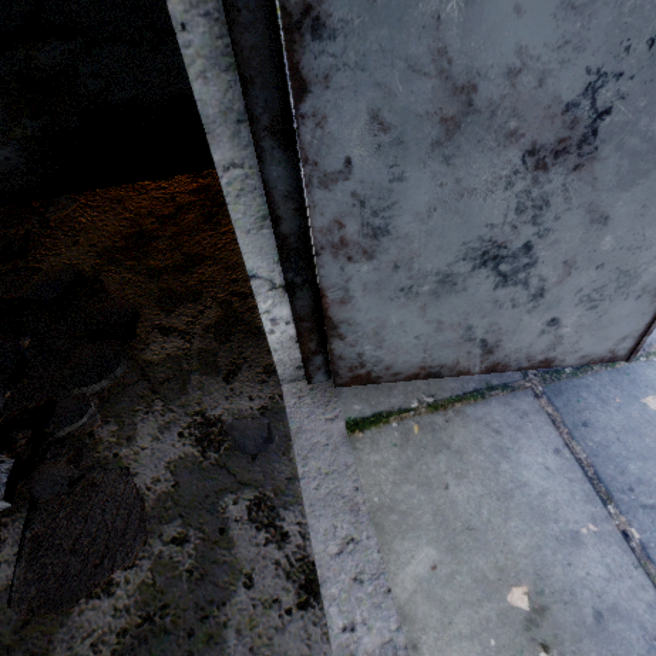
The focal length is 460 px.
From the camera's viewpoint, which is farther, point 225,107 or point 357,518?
point 357,518

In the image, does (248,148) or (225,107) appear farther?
(248,148)

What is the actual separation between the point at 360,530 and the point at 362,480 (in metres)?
0.23

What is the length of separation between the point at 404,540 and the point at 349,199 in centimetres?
108

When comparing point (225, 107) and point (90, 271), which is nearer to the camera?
point (225, 107)

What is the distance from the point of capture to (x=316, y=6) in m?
0.88

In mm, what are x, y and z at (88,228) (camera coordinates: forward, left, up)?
(2683, 1337, 550)

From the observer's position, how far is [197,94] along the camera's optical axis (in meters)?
1.03

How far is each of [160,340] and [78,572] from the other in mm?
946

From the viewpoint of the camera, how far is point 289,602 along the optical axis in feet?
4.19

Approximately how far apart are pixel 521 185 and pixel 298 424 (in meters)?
1.07

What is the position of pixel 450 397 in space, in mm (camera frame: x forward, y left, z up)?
(1807, -499, -287)

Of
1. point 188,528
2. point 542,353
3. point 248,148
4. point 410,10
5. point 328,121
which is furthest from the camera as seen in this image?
point 542,353

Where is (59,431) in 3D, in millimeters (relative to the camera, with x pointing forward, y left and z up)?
(1721, 992, -391)

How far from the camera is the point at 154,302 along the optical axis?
2210 mm

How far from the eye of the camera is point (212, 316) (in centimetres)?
211

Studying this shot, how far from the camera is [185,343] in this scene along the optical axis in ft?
6.60

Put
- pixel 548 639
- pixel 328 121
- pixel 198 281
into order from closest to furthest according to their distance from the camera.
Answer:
pixel 328 121 < pixel 548 639 < pixel 198 281

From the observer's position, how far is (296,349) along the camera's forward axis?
1.67m

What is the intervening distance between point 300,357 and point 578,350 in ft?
3.43

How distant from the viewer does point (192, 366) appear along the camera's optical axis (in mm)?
1919

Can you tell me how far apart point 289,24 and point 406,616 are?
1523mm

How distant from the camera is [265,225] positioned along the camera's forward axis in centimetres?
128
